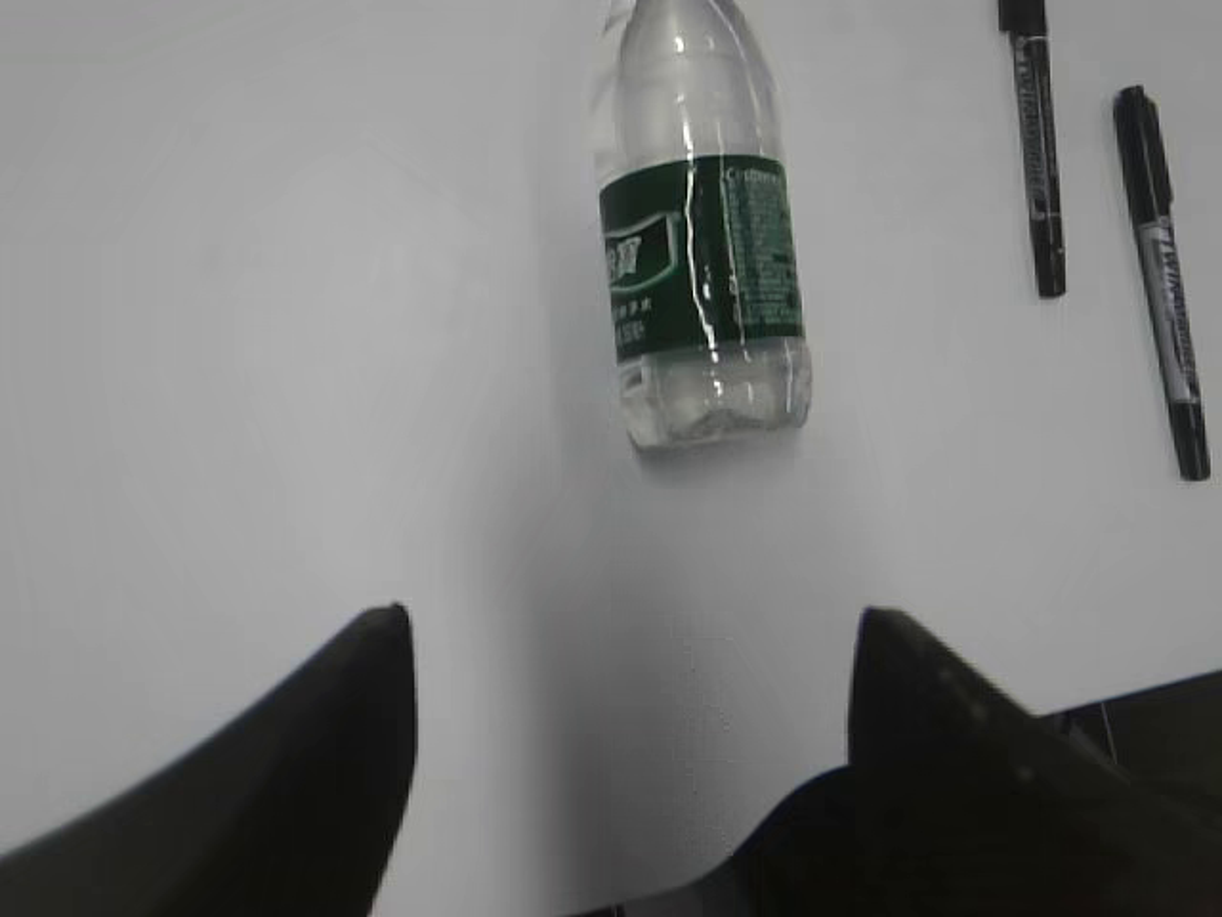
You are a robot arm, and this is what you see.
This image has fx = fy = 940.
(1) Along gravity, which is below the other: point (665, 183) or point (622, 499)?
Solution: point (622, 499)
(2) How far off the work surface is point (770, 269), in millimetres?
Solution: 54
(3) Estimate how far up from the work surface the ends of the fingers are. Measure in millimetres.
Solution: 198
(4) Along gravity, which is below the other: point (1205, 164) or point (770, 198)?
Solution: point (1205, 164)
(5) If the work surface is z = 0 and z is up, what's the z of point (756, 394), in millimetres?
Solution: 50
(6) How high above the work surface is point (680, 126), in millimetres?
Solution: 55
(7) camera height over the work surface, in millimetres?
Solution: 318
